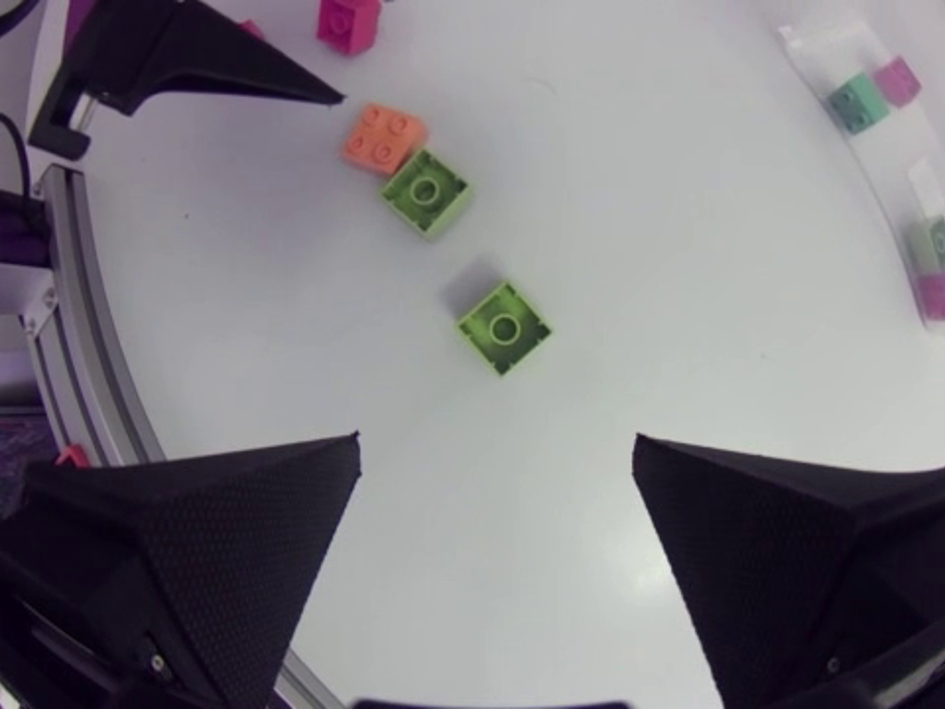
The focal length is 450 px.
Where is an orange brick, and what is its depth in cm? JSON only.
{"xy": [390, 134], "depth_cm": 19.7}
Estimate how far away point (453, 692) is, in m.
0.220
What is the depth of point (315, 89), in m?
0.131
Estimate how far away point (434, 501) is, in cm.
21.8
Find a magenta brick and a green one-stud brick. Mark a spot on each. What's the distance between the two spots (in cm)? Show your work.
Magenta brick: pixel (347, 16), depth ≈ 19.0 cm
Green one-stud brick: pixel (504, 327), depth ≈ 20.1 cm
Difference in the image plane ≈ 19.1 cm
Depth difference = 20.1 − 19.0 = 1.1 cm
Distance = √(difference in the image plane² + depth difference²) = √(19.1² + 1.1²) = 19.1 cm
